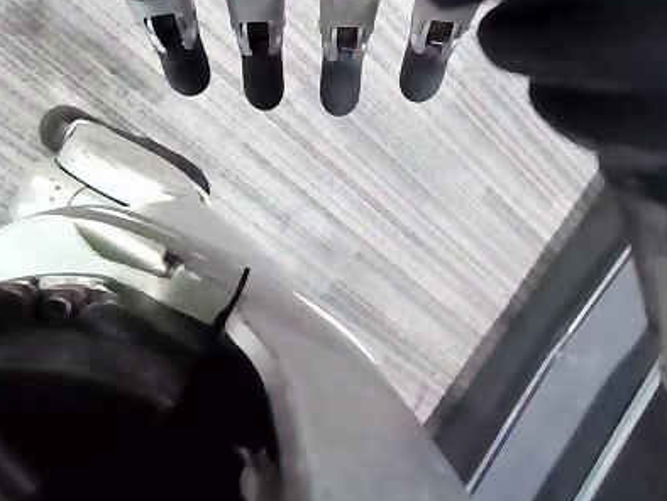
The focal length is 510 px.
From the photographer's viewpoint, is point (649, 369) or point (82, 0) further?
point (649, 369)

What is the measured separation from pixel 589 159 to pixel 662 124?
2.882ft

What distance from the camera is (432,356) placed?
0.792 m

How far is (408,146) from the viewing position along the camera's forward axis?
2.351ft

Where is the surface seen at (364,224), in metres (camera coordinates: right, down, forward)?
(0.044, -0.037, 0.711)

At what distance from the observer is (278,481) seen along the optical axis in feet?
0.356

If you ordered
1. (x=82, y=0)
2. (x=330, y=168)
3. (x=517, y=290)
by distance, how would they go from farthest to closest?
(x=517, y=290), (x=330, y=168), (x=82, y=0)

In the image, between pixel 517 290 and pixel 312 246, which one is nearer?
pixel 312 246

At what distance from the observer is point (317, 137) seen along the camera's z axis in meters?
0.663

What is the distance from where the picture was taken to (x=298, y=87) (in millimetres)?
643

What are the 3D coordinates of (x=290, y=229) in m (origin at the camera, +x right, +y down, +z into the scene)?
(-0.057, -0.028, 0.671)

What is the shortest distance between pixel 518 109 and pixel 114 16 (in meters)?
0.572

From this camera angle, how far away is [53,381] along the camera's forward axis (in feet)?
0.404

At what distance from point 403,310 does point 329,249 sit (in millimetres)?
153

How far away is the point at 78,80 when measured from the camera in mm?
541

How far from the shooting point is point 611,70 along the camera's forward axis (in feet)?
0.206

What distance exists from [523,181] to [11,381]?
2.590ft

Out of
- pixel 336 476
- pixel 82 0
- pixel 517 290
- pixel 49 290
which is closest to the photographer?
pixel 336 476

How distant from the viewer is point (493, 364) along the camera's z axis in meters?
0.799

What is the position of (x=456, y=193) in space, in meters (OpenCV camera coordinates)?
(0.182, -0.084, 0.761)

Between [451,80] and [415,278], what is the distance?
0.949ft

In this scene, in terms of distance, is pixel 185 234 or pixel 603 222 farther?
pixel 603 222

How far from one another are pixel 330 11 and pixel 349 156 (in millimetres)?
546
